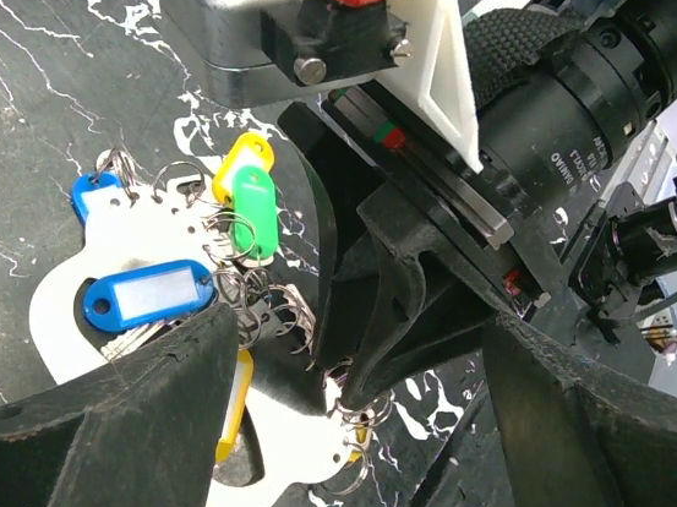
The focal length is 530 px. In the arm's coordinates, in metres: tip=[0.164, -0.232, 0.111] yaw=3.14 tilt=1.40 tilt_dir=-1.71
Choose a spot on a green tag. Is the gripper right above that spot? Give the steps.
Green tag: at (255, 203)
Going straight down, the gripper lands at: (213, 380)
Gap right in the picture ≈ 0.006 m
Gap up in the picture ≈ 0.084 m
Picture right, in the arm's axes = (cos(yaw), sin(yaw)) = (cos(3.14), sin(3.14)) = (-1.000, 0.002)
Picture up, in the arm's axes = (-sin(yaw), cos(yaw)) = (-0.002, -1.000)
Move = gap right × picture right + gap up × picture up = 0.006 × (-1.000, 0.002) + 0.084 × (-0.002, -1.000) = (-0.006, -0.084) m
Goal = tip + move = (0.164, -0.232) + (-0.006, -0.084) = (0.158, -0.316) m
Distance to move = √((-0.006)² + (-0.084)²) = 0.084 m
Lined up (within 0.02 m)? 0.084 ≥ 0.02, so no
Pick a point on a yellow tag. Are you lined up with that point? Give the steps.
Yellow tag: at (251, 153)
Going straight down, the gripper lands at: (213, 380)
Gap right in the picture ≈ 0.002 m
Gap up in the picture ≈ 0.114 m
Picture right, in the arm's axes = (cos(yaw), sin(yaw)) = (cos(3.14), sin(3.14)) = (-1.000, 0.002)
Picture up, in the arm's axes = (-sin(yaw), cos(yaw)) = (-0.002, -1.000)
Move = gap right × picture right + gap up × picture up = 0.002 × (-1.000, 0.002) + 0.114 × (-0.002, -1.000) = (-0.002, -0.114) m
Goal = tip + move = (0.164, -0.232) + (-0.002, -0.114) = (0.162, -0.346) m
Distance to move = √((-0.002)² + (-0.114)²) = 0.114 m
Lined up (within 0.02 m)? 0.114 ≥ 0.02, so no
